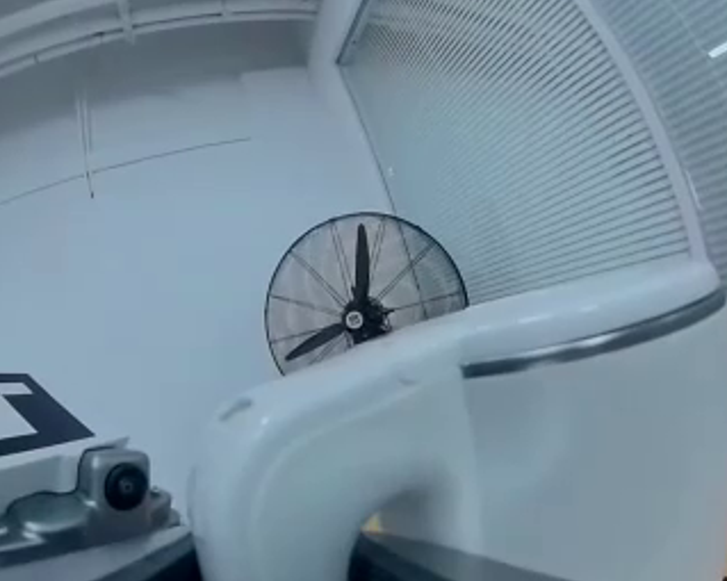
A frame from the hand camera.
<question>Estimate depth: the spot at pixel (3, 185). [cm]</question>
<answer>Depth: 115.8 cm.</answer>
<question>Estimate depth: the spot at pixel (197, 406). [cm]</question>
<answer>Depth: 128.1 cm.</answer>
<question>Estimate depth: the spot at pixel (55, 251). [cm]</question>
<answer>Depth: 120.6 cm.</answer>
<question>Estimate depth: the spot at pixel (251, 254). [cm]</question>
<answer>Depth: 150.9 cm.</answer>
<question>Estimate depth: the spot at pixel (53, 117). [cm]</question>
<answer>Depth: 131.5 cm.</answer>
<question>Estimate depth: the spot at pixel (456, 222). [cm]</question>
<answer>Depth: 126.8 cm.</answer>
